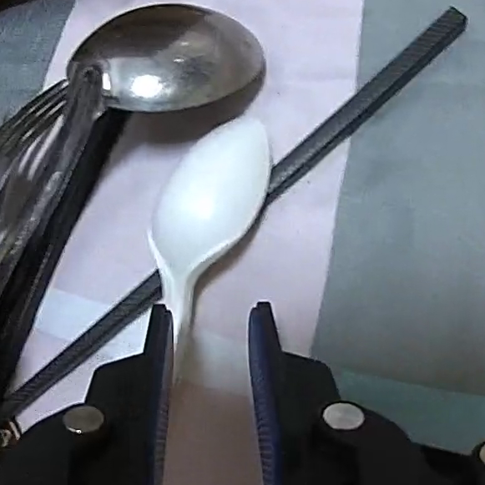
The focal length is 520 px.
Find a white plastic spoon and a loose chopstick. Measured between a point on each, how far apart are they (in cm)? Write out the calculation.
White plastic spoon: at (214, 192), depth ≈ 14.4 cm
Loose chopstick: at (371, 97), depth ≈ 14.7 cm
Offset in the image plane ≈ 5.5 cm
Depth offset = 14.7 - 14.4 = 0.3 cm
Distance = sqrt(offset in the image plane^2 + depth offset^2) = sqrt(5.5^2 + 0.3^2) = 5.5 cm
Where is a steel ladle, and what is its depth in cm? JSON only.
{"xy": [169, 58], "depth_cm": 15.8}
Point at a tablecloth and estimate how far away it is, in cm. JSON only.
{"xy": [473, 67], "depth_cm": 14.0}
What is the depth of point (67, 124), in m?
0.160
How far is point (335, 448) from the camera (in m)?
0.072
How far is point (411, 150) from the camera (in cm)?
13.9
